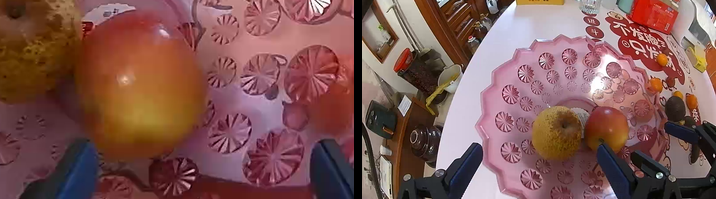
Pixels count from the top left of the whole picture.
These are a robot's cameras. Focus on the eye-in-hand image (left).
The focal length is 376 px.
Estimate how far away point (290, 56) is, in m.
0.186
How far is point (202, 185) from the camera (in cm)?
16.5
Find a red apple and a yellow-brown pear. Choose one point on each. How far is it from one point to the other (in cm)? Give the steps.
Red apple: at (139, 84), depth ~ 15.5 cm
Yellow-brown pear: at (22, 40), depth ~ 15.9 cm
Gap in the image plane ~ 6.0 cm
Depth gap = 15.9 - 15.5 = 0.4 cm
Straight-line distance = sqrt(gap in the image plane**2 + depth gap**2) = sqrt(6.0**2 + 0.4**2) = 6.0 cm
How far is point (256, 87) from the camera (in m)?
0.191
